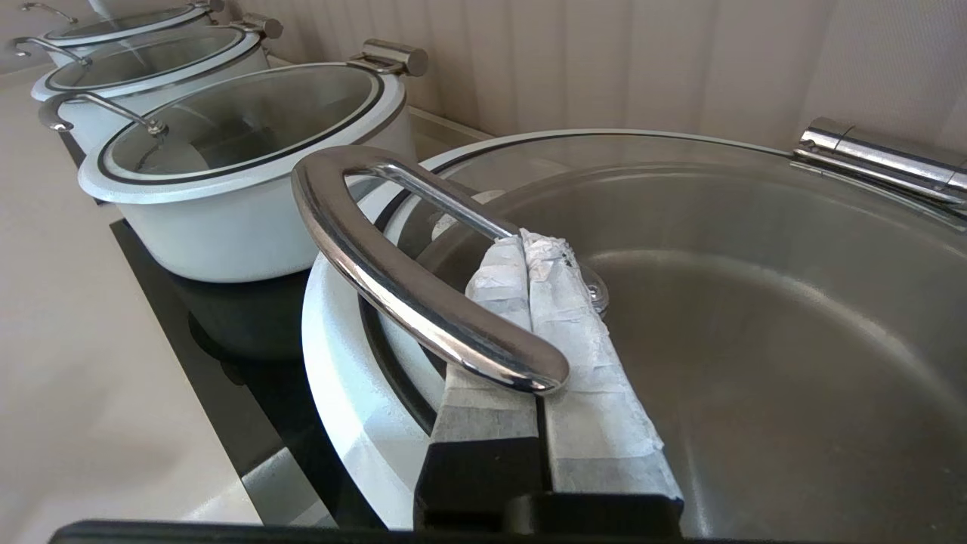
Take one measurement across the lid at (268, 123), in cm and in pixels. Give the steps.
True span ~ 32.4 cm
Edges: (80, 178), (402, 85)
Span in pixels = sqrt((402 - 80)**2 + (178 - 85)**2) = 335 px
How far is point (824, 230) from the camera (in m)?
0.298
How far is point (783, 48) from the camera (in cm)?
33.8
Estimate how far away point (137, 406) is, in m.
0.383
